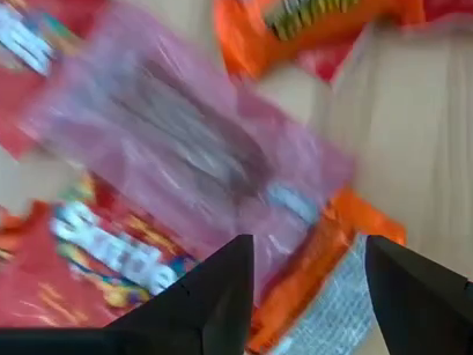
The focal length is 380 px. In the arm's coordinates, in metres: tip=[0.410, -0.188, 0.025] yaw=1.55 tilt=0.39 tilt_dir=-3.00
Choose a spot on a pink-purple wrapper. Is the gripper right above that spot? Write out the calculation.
Pink-purple wrapper: pixel (180, 138)
Going straight down, the gripper lands at: (315, 244)
Gap right in the picture ≈ -0.049 m
Gap up in the picture ≈ 0.039 m
Picture right, in the arm's axes = (cos(yaw), sin(yaw)) = (cos(1.55), sin(1.55)) = (0.021, 1.000)
Picture up, in the arm's axes = (-sin(yaw), cos(yaw)) = (-1.000, 0.021)
Move = gap right × picture right + gap up × picture up = -0.049 × (0.021, 1.000) + 0.039 × (-1.000, 0.021) = (-0.040, -0.048) m
Target = tip + move = (0.410, -0.188) + (-0.040, -0.048) = (0.370, -0.236) m
Distance to move = √((-0.040)² + (-0.048)²) = 0.062 m
Lined up (within 0.02 m)? 0.062 ≥ 0.02, so no
